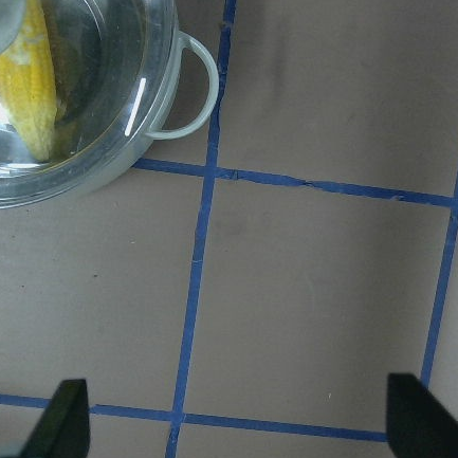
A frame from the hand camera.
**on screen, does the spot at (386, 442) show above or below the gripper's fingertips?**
below

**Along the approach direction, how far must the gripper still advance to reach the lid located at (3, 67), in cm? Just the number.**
19.2

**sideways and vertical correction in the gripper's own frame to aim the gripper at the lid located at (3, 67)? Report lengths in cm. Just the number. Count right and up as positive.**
(-14.5, 13.5)

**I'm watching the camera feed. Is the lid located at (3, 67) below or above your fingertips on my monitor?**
above

